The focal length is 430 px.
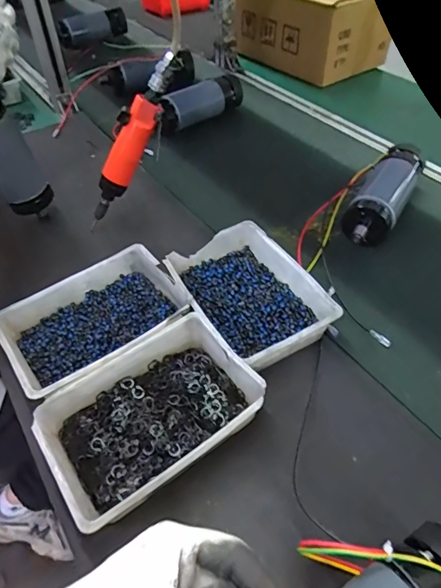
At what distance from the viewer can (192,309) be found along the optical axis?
1.661ft

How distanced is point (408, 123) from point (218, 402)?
110.2cm

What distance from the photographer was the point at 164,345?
19.26 inches

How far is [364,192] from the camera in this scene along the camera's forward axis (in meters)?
0.669

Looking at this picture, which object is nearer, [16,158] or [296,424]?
[296,424]

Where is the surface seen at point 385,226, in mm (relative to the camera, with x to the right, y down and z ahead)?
(247, -102, 650)

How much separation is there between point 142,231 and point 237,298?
28.7 centimetres

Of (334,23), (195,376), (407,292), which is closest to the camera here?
(195,376)

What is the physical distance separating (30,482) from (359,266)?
2.244 ft

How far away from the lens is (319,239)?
0.674 metres

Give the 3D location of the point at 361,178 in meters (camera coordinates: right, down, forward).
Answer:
(0.233, -0.190, 0.718)

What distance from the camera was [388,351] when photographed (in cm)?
51.6

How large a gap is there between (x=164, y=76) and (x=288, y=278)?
31.0cm

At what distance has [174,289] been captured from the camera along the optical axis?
540 millimetres

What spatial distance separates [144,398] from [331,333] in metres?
0.234

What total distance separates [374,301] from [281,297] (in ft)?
0.432

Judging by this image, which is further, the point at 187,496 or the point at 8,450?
the point at 8,450

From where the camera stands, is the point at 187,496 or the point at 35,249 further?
the point at 35,249

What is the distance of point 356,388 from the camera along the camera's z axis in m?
0.469

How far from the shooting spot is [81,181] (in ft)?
2.597

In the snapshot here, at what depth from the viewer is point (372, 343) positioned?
52.2cm

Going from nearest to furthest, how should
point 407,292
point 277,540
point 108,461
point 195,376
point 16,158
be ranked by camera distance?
point 277,540, point 108,461, point 195,376, point 407,292, point 16,158

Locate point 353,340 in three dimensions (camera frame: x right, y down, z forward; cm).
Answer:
(16.0, 5.6, 52.2)
